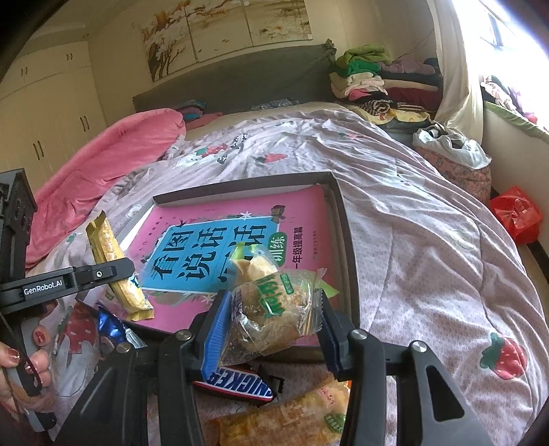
Comparing the gold packet located at <106, 246> and the blue foil snack located at <110, 326>, the more distant object is the gold packet.
The distance from the camera to the pink duvet located at <103, 154> is 58 cm.
The blue foil snack located at <110, 326> and the pink duvet located at <103, 154> sit about 81 cm from each other.
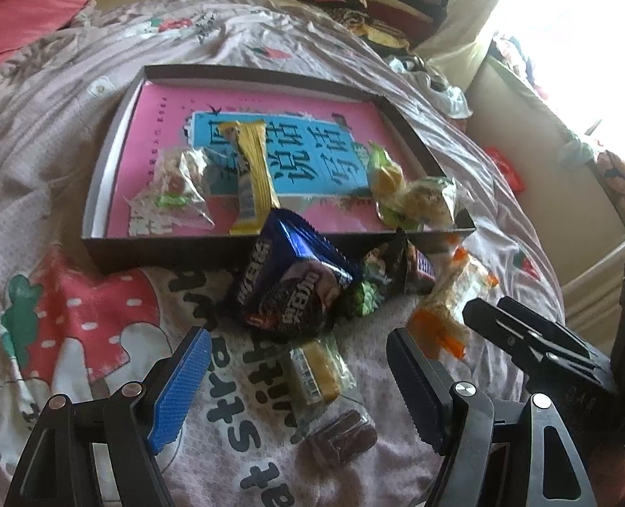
Comparing the spot at <164, 329> and the spot at <125, 375>, the more distant object is the spot at <164, 329>.
The distance from the camera to the small yellow wafer pack located at <315, 371> is 14 cm.
The small yellow wafer pack located at <315, 371> and the spot at <125, 375> sit about 10 cm from each other.
